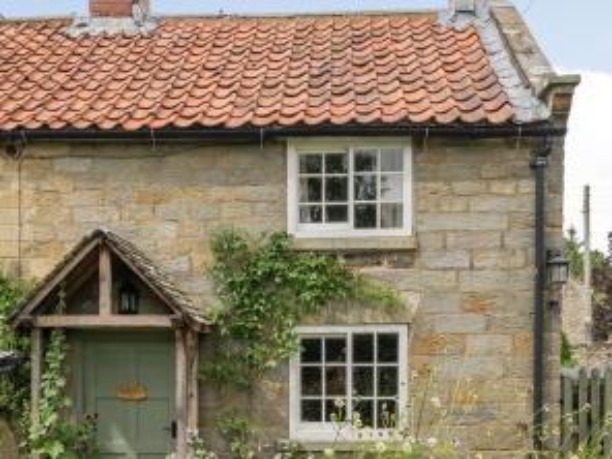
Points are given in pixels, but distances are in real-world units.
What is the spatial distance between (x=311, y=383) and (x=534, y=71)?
474 cm

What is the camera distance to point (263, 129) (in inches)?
354

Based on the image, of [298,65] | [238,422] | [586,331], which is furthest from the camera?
[586,331]

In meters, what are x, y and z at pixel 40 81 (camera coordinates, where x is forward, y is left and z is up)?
(10.12, 3.54, 1.97)

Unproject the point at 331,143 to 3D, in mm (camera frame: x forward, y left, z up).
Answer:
(9373, -281, 1017)

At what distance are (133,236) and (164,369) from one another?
1617 millimetres

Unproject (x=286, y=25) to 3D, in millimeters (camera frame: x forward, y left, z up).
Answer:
(12377, 340, 3198)

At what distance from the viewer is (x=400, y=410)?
900 cm

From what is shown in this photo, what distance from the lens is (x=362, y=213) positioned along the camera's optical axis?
953 cm

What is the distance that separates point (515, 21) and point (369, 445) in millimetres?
6570

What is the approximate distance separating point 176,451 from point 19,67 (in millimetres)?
5710

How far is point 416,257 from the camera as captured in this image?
365 inches

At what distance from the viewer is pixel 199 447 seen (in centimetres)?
861

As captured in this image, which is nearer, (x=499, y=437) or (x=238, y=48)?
(x=499, y=437)

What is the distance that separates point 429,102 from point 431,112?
0.32m

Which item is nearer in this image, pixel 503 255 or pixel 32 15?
pixel 503 255

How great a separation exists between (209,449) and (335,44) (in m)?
6.03

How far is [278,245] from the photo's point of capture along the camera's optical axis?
29.8 feet

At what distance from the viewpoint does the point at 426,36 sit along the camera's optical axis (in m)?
11.6

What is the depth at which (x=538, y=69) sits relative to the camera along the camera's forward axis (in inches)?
399

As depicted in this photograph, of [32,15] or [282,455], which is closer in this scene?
[282,455]

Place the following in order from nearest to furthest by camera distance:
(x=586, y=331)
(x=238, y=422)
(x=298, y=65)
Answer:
(x=238, y=422) → (x=298, y=65) → (x=586, y=331)

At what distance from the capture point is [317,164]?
31.0 feet
